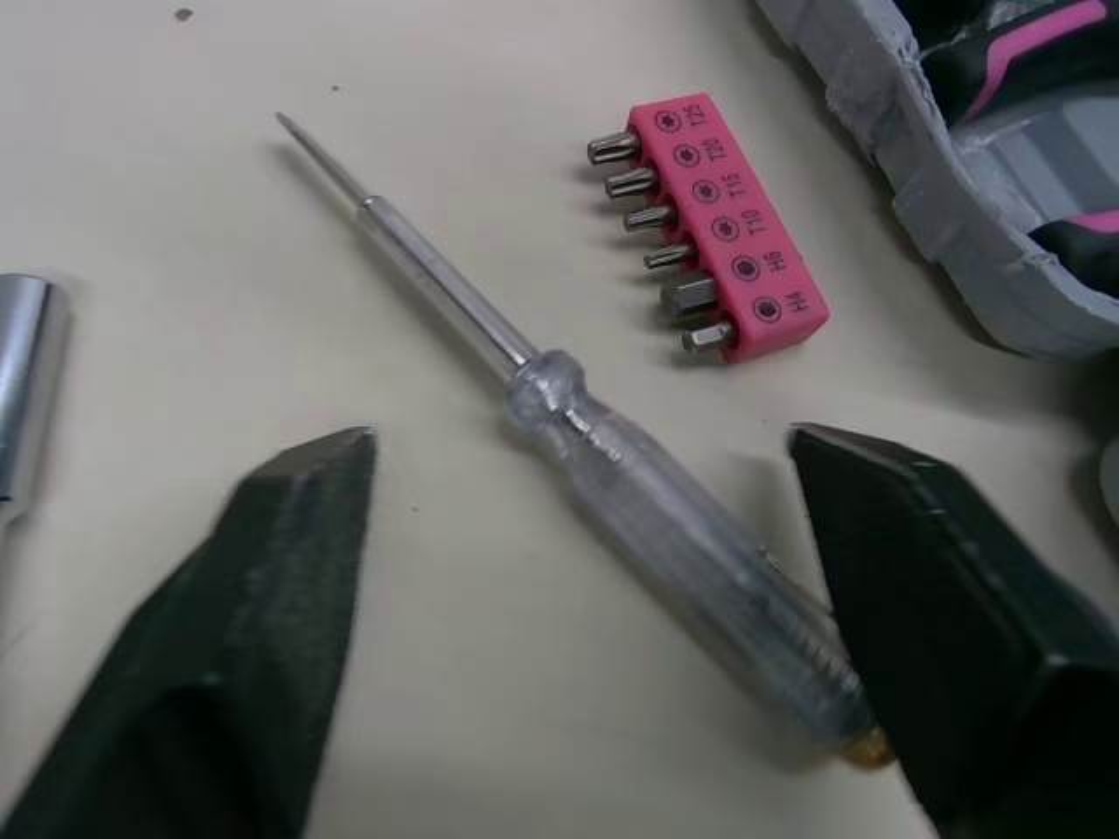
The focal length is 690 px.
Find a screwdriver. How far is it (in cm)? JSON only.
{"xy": [771, 637], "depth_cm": 9.1}
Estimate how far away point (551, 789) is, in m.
0.09
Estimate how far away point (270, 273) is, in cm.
11.2
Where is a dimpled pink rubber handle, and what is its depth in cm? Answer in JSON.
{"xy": [771, 298], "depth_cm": 10.7}
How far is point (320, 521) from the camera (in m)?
0.07
